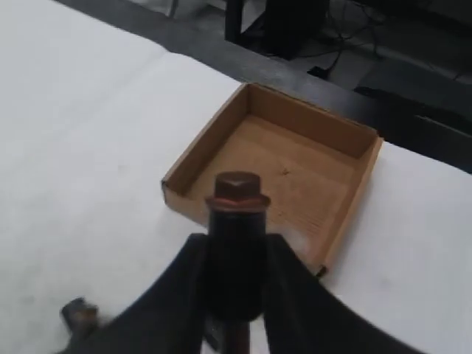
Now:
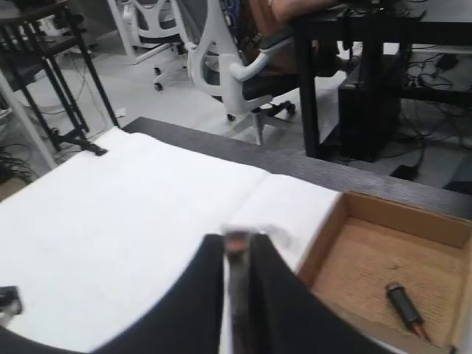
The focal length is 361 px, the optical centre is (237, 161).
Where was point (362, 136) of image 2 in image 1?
[285, 29]
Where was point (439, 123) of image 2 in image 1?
[361, 28]
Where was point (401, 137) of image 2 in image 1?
[322, 37]
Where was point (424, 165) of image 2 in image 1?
[336, 69]
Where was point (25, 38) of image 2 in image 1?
out of view
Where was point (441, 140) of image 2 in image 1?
[358, 46]
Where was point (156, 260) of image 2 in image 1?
out of view
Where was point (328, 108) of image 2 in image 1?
out of view
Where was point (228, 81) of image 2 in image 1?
out of view
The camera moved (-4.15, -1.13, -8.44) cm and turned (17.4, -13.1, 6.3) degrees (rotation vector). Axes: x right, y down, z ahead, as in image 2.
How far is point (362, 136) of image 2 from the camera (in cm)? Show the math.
Same point in image 1: (285, 29)
Lens distortion: small
With the camera's turn undone = (285, 29) rotated by (-17.4, 13.1, -6.3) degrees = (359, 132)
Parallax in y = 132 - 136 = -4 px, too small to triangulate
Depth by eye ≈ 170.5 cm
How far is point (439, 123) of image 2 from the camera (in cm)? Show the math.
Same point in image 1: (361, 28)
Lens distortion: small
With the camera's turn undone = (361, 28) rotated by (-17.4, 13.1, -6.3) degrees = (440, 118)
Parallax in y = 118 - 123 = -5 px, too small to triangulate
Depth by eye ≈ 190.8 cm
